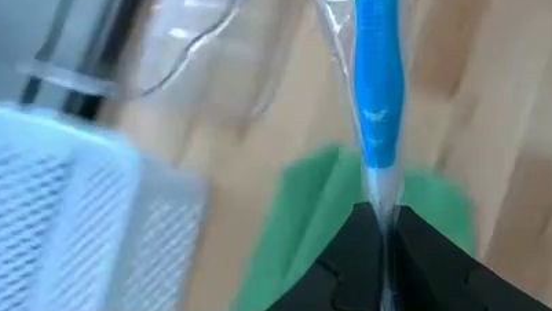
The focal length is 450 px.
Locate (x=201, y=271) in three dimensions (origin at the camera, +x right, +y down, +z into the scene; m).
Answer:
(-0.052, 0.084, 0.333)

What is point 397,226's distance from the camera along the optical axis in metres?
0.091

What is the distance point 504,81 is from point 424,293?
243 mm

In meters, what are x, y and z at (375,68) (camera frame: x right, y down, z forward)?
(0.024, -0.021, 0.105)

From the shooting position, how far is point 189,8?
15.24 inches

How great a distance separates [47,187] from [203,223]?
5.06 inches

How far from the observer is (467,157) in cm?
26.8

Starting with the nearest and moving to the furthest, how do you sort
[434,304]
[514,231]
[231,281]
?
1. [434,304]
2. [514,231]
3. [231,281]

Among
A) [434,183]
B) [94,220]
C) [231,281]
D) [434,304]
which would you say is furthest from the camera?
[94,220]

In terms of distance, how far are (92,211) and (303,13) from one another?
224 mm

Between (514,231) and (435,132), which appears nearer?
(514,231)

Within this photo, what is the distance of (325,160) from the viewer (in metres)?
0.303

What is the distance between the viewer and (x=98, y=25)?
15.58 inches

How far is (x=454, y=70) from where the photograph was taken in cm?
28.2

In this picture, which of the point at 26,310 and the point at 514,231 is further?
the point at 26,310

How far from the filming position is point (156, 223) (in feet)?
0.886

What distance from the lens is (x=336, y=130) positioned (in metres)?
0.310

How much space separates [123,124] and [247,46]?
0.124 meters

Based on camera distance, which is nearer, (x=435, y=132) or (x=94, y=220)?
(x=435, y=132)

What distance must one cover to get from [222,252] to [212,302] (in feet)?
0.115

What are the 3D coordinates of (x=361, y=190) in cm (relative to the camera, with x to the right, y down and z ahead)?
(5.7, 2.3, 28.9)

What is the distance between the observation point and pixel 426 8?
299mm

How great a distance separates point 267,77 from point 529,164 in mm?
194
